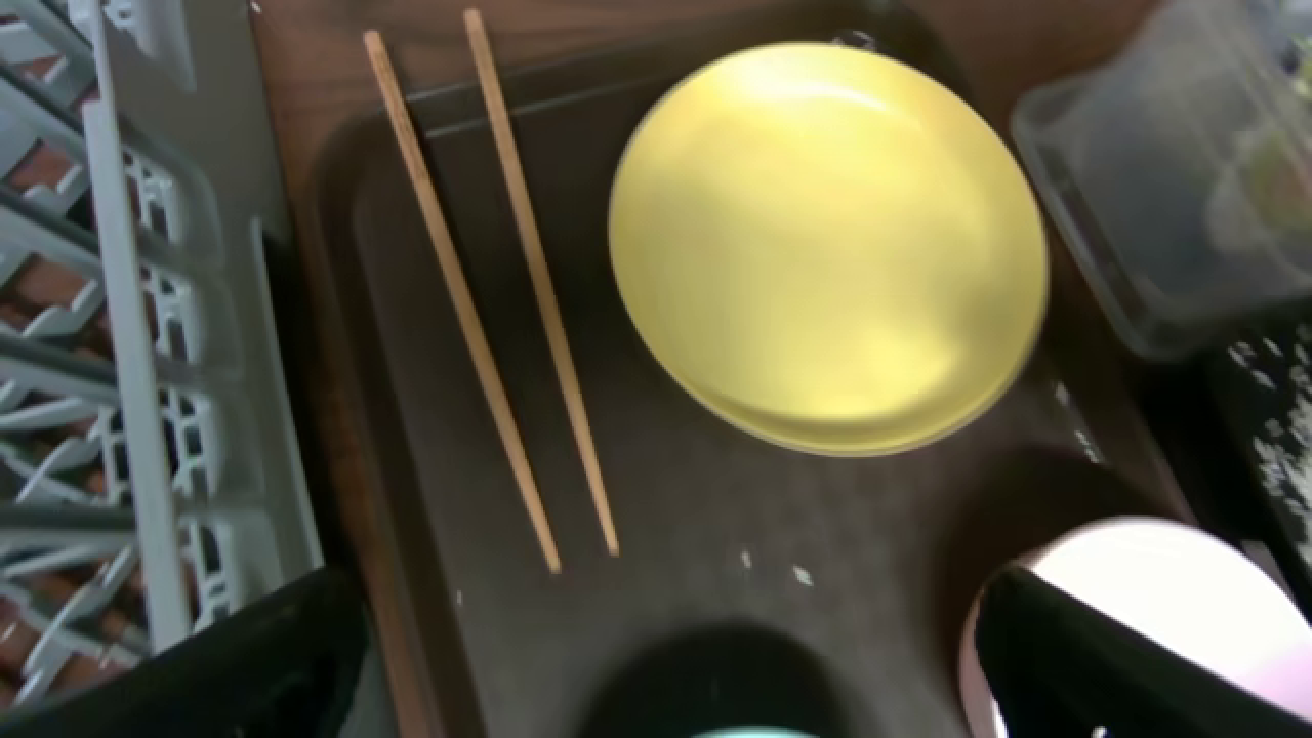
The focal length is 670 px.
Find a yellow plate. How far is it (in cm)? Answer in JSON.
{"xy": [831, 257], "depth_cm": 29.0}
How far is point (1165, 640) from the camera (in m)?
0.256
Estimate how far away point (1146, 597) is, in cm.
24.7
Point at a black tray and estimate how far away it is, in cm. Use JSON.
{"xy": [886, 529], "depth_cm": 26.7}
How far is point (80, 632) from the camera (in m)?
0.223
